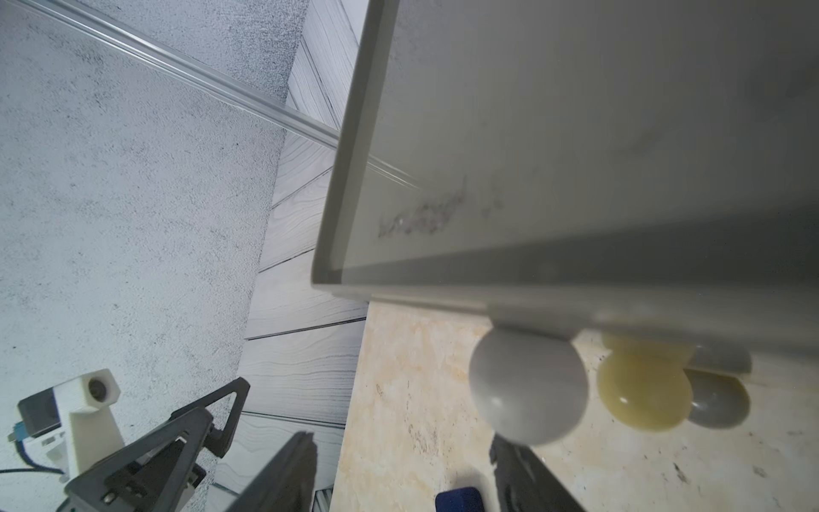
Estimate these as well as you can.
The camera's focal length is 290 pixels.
tool tip to the grey knob near 717,403 along axis ... 0.03 metres
the grey knob near 717,403 left/right of gripper ... right
